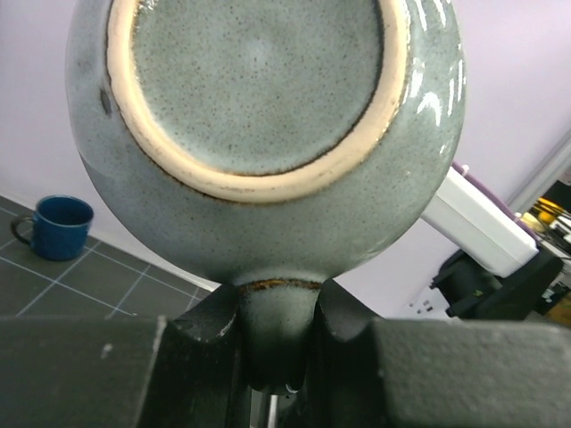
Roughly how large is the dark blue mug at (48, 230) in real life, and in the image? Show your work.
Physical span ≈ 11.0 cm
Edges: (40, 256), (59, 196)
Apparent span = √((59 − 40)² + (256 − 196)²) = 63 px
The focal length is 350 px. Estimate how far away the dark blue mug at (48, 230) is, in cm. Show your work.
Distance = focal length × physical span / apparent span = 350 × 11.0 / 63 = 61.1 cm
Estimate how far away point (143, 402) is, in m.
0.03
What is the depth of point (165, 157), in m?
0.07
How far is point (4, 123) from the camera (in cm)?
67.5
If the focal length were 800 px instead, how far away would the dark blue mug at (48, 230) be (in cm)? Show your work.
Distance = focal length × physical span / apparent span = 800 × 11.0 / 63 = 139.7 cm
